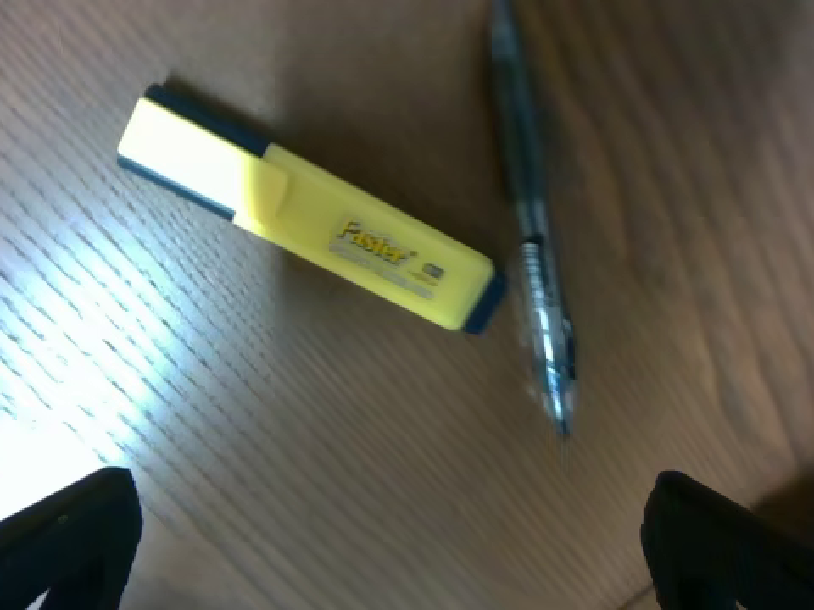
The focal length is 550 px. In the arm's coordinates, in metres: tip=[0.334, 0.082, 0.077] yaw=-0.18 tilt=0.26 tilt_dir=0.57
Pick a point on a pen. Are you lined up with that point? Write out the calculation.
Pen: pixel (550, 322)
Going straight down, the gripper lands at: (331, 333)
Offset right in the picture: about 0.072 m
Offset up in the picture: about 0.003 m
Picture right, in the arm's axes = (cos(yaw), sin(yaw)) = (cos(-0.18), sin(-0.18)) = (0.984, -0.179)
Picture up, in the arm's axes = (-sin(yaw), cos(yaw)) = (0.179, 0.984)
Move = offset right * picture right + offset up * picture up = 0.072 * (0.984, -0.179) + 0.003 * (0.179, 0.984) = (0.071, -0.010) m
New position = tip + move = (0.334, 0.082) + (0.071, -0.010) = (0.405, 0.072) m
Distance to move = sqrt(0.071^2 + (-0.010)^2) = 0.072 m
Lined up (within 0.02 m)? 0.072 >= 0.02, so no
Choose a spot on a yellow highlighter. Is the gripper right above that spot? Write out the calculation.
Yellow highlighter: pixel (192, 151)
Going straight down, the gripper lands at: (331, 333)
Offset right in the picture: about -0.037 m
Offset up in the picture: about 0.057 m
Picture right, in the arm's axes = (cos(yaw), sin(yaw)) = (cos(-0.18), sin(-0.18)) = (0.984, -0.179)
Picture up, in the arm's axes = (-sin(yaw), cos(yaw)) = (0.179, 0.984)
Move = offset right * picture right + offset up * picture up = -0.037 * (0.984, -0.179) + 0.057 * (0.179, 0.984) = (-0.026, 0.063) m
New position = tip + move = (0.334, 0.082) + (-0.026, 0.063) = (0.308, 0.145) m
Distance to move = sqrt((-0.026)^2 + 0.063^2) = 0.068 m
Lined up (within 0.02 m)? 0.068 >= 0.02, so no
